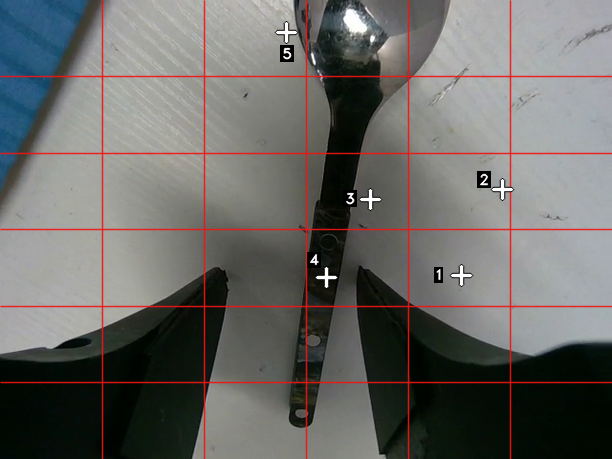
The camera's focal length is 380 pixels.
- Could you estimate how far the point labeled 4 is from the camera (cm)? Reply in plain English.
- Its depth is about 14.1 cm.
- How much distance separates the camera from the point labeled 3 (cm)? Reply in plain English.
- Roughly 13.4 cm.
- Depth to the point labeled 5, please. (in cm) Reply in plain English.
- About 11.1 cm.
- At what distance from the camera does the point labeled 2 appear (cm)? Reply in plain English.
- Its depth is about 13.1 cm.
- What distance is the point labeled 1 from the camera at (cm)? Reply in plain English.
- It's 14.6 cm away.
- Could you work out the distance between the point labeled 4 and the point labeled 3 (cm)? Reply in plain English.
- Roughly 3.3 cm.
